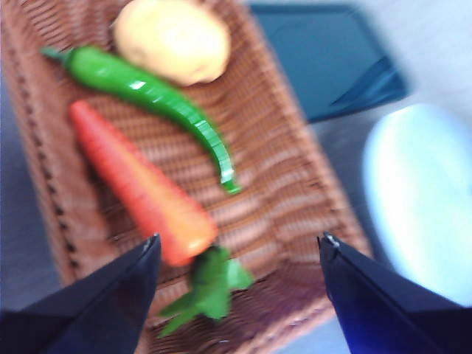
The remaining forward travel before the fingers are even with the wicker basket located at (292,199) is 15.3 cm.
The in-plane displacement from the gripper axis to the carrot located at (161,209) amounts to 5.5 cm left and 2.8 cm down.
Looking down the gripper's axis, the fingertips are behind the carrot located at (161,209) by 9.7 cm.
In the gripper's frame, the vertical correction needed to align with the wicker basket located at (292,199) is 4.5 cm down.
